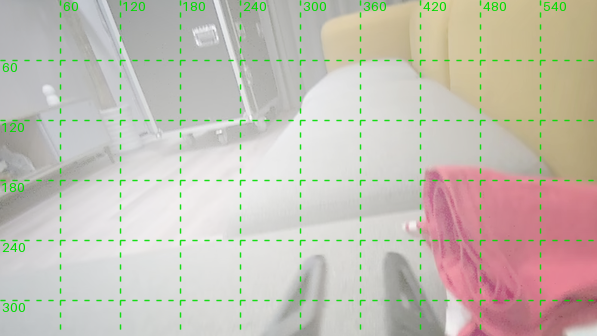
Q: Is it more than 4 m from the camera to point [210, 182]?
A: nope
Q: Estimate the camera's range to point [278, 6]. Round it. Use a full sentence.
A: The distance from the camera to point [278, 6] comes out to 3.5 m.
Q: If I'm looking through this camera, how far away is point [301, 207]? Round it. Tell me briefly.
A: Measured from the camera, point [301, 207] is 0.6 m away.
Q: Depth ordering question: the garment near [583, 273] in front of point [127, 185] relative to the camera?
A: yep
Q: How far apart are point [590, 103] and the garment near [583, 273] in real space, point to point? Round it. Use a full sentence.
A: Point [590, 103] and the garment near [583, 273] sit about 0.4 m from each other.
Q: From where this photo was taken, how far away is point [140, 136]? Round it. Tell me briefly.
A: Point [140, 136] has a depth from the camera of 3.5 m.
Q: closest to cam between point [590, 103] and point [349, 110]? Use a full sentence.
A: Checking point [590, 103] against point [349, 110], the one with less depth is point [590, 103].
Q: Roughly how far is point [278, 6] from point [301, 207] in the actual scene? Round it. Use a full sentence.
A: In the real scene, point [278, 6] and point [301, 207] are separated by 3.2 m, point to point.
